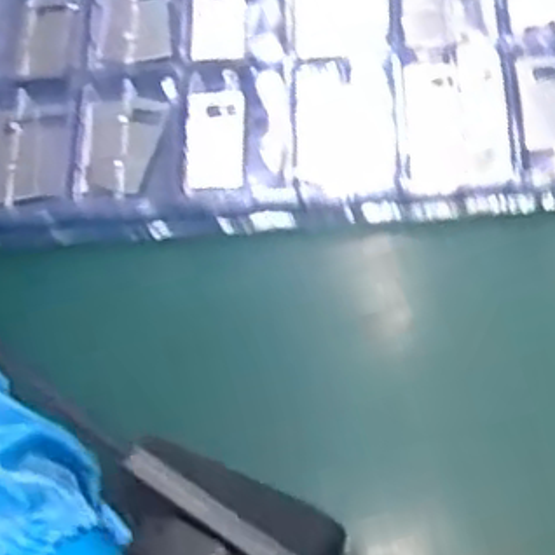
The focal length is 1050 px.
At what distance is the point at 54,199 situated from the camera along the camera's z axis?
0.446 metres

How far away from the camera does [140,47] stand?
0.475 m

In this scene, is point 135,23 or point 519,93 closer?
point 519,93

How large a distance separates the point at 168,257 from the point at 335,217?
2.88 inches

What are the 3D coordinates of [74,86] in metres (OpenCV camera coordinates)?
(-0.089, -0.085, 0.469)

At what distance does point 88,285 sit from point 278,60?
12.6 cm

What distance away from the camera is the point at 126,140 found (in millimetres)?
460

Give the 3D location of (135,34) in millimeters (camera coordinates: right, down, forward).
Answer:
(-65, -111, 481)

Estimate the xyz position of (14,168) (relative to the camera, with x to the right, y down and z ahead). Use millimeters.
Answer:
(-112, -47, 459)

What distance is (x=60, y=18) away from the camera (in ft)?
1.633

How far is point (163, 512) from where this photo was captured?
33.0 centimetres

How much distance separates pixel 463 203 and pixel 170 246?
12.4 cm

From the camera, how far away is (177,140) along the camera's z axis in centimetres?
45.2

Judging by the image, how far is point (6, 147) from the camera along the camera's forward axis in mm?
466

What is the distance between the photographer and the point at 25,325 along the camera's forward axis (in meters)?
0.459

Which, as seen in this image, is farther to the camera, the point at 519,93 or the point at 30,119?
the point at 30,119

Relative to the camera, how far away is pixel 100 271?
1.496 feet

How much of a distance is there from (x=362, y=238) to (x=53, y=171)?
0.137 m

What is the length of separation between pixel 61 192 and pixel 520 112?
0.196m

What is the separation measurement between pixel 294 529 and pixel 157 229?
0.507 ft
